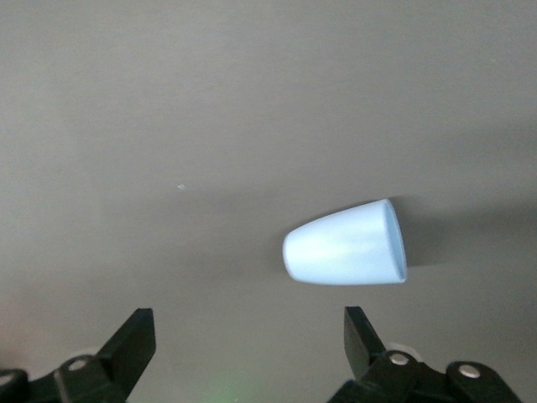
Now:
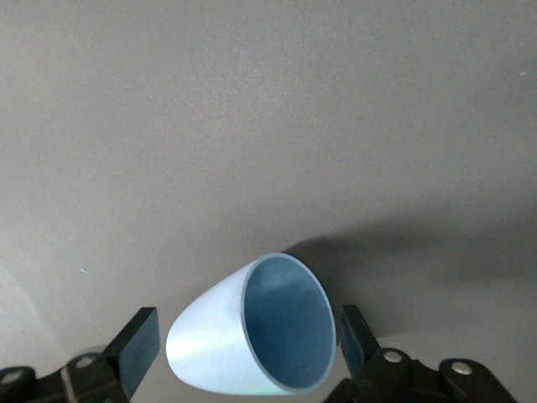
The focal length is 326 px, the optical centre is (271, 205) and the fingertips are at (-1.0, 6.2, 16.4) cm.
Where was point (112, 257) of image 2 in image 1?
[220, 182]
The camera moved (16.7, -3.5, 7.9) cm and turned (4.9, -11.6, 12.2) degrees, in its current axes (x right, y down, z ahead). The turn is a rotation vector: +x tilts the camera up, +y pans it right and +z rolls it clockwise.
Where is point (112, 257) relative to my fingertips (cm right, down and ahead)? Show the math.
Same point in image 1: (220, 182)
Lens distortion: small
With the camera's turn undone = (220, 182) rotated by (-4.9, 11.6, -12.2) degrees = (285, 214)
Disparity in x = 285 - 112 = 173 px
Pixels from centre = 285 - 271 = 14 px
Depth = (focal length × move right - pixels from centre × move ahead) / disparity = (326 × 16.7 - 14 × 7.9) / 173 = (5444.2 - 110.6) / 173 = 5333.6 / 173 = 30.8 cm
Right of the camera = (x - centre x) × depth / focal length = (112 - 271) × 30.8 / 326 = -15.0 cm
Down from the camera = (y - centre y) × depth / focal length = (257 - 205) × 30.8 / 326 = 4.9 cm
Offset = (right, down, depth) - fingertips = (-15.0, 4.9, 30.8) - (-1.0, 6.2, 16.4) = (-14.0, -1.3, 14.4) cm
Between the fingers? no
